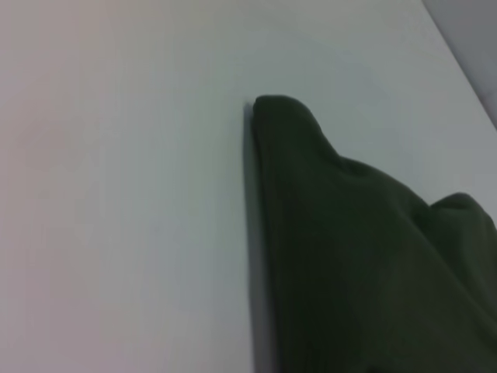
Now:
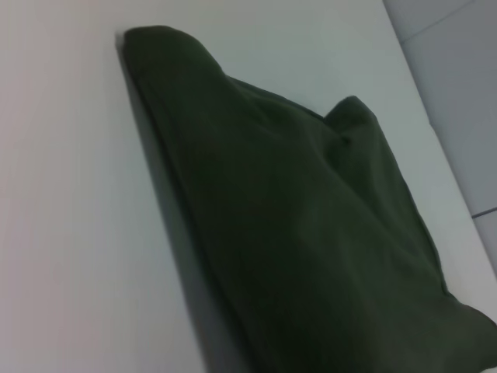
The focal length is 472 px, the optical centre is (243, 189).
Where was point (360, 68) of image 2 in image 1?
[444, 138]
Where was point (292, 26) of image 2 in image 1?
[371, 113]
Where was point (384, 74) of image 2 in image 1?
[468, 137]
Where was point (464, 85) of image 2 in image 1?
out of view
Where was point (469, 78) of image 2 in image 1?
out of view
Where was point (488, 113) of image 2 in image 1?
out of view
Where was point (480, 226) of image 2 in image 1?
out of view
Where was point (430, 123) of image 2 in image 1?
out of view
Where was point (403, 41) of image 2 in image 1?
[484, 95]
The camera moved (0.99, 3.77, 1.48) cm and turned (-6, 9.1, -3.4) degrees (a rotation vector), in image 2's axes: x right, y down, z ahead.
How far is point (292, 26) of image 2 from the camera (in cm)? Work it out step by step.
Same point in image 1: (371, 113)
Lens distortion: small
Without the rotation = (371, 113) rotated by (6, -9.1, 3.4) degrees = (301, 70)
Disparity in y = 70 - 26 = 44 px
Pixels from centre = 70 - 189 = -119 px
Depth = (focal length × move down - pixels from centre × move ahead) / disparity = (472 × 3.77 - (-119) × 1.48) / 44 = (1779.44 - (-176.12)) / 44 = 1955.56 / 44 = 44.4 cm
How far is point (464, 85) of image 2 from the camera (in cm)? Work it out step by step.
Same point in image 1: out of view, so can't triangulate
Depth ≈ 88.1 cm
